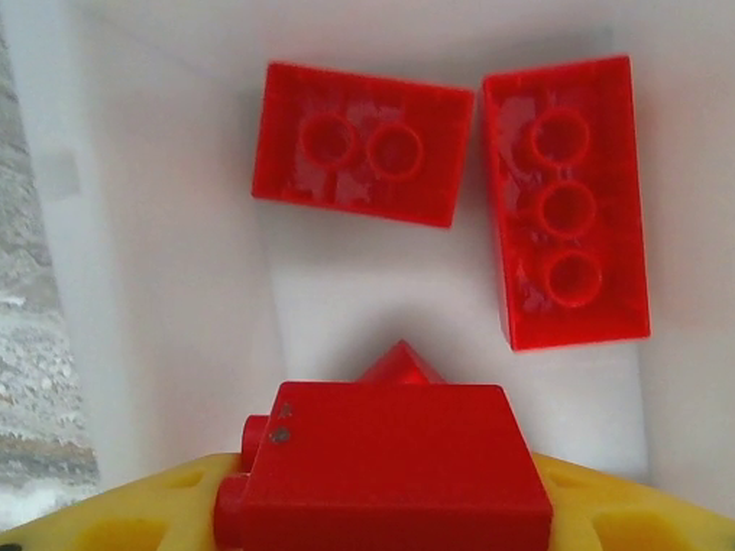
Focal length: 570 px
How far does the camera sit from pixel [73, 276]? Answer: About 3.4 in
What's the camera's distance to the red brick seen at [388, 508]? Answer: About 2.9 in
By what amount is pixel [94, 470] deeper than pixel [469, 424]? Answer: About 3.4 in
Looking at this photo, what's the depth of pixel [455, 47]? Answer: About 5.6 in
whats closer to the camera pixel [120, 242] or pixel [314, 167] Answer: Pixel [120, 242]
